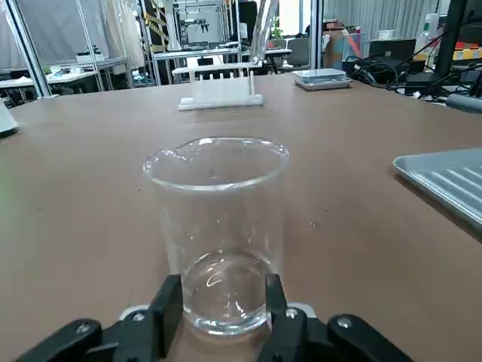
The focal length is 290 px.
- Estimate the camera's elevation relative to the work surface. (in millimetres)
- 154 millimetres
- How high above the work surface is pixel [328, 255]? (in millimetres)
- 0 millimetres
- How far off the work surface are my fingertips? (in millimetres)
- 38 millimetres
